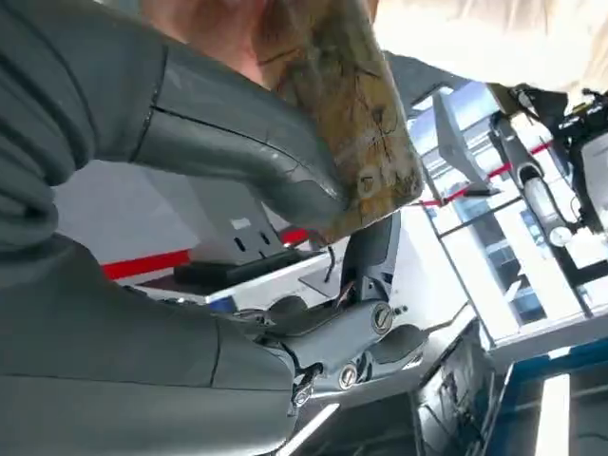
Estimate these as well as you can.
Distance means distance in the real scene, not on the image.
Euclidean distance the spot at (x=468, y=225) to the spot at (x=518, y=420): 2.4 m
further back: the spot at (x=474, y=346) or the spot at (x=468, y=225): The spot at (x=468, y=225)
range offset the spot at (x=540, y=308) behind the spot at (x=467, y=345): 1.5 m
camera range to the spot at (x=518, y=420): 3.0 m
the spot at (x=590, y=175) camera depth: 1.4 m
viewer distance to the spot at (x=452, y=244): 5.0 m
range the spot at (x=452, y=244) to the spot at (x=590, y=175): 3.6 m
